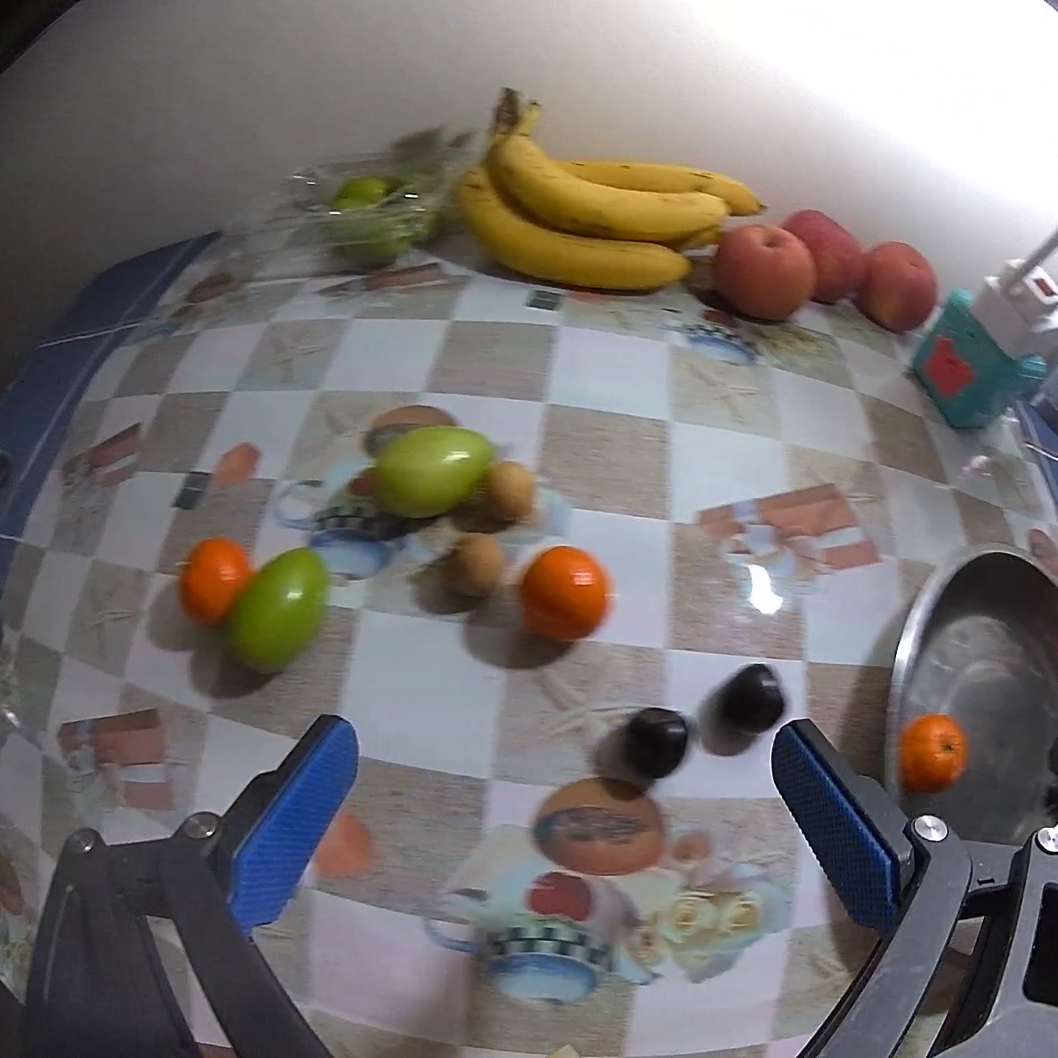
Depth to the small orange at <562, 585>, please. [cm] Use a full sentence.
In this image, the depth of the small orange at <562, 585> is roughly 18.4 cm.
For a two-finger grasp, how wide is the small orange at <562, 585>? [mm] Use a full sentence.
The estimated width of the small orange at <562, 585> is 35 mm.
